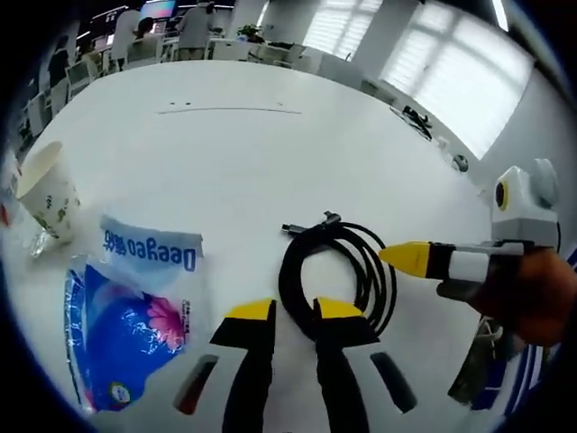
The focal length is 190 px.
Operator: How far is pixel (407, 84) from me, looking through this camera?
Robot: 174.8 cm.
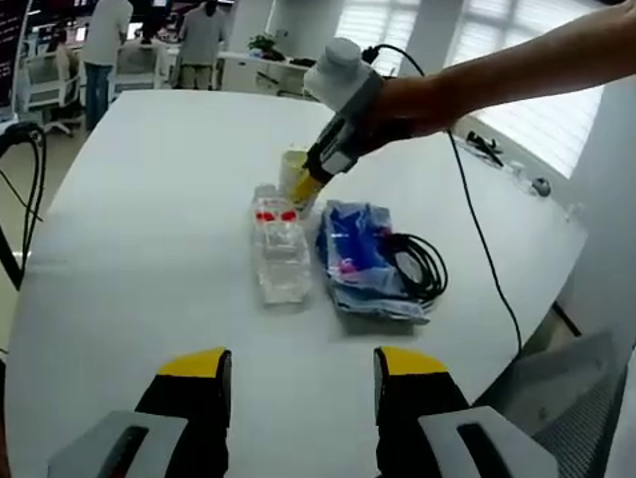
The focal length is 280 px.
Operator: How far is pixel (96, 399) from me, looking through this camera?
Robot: 14.3 cm.
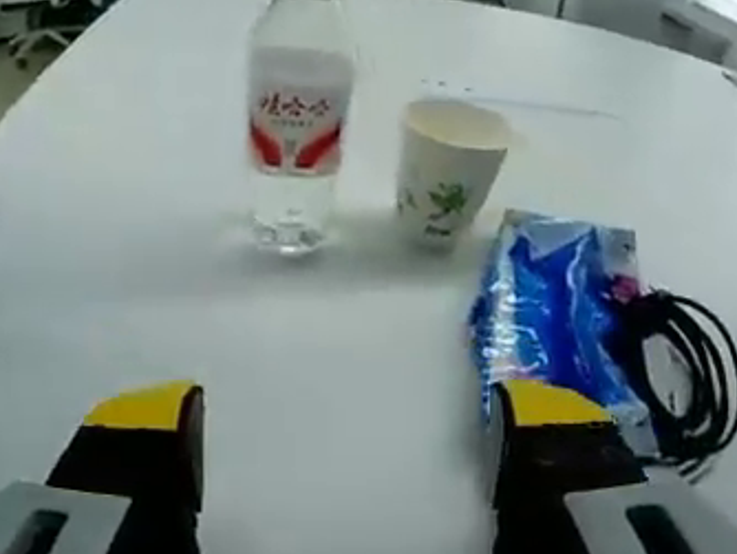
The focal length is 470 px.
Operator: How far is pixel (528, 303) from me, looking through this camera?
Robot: 24.3 cm.
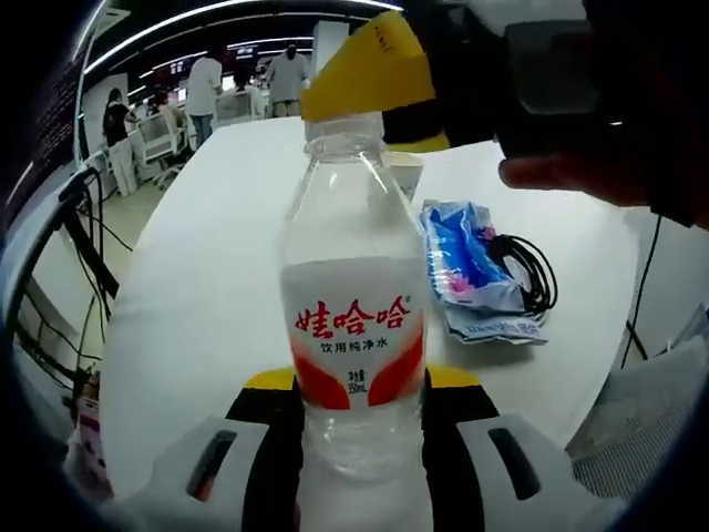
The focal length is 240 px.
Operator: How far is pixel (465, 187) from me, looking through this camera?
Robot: 42.0 cm.
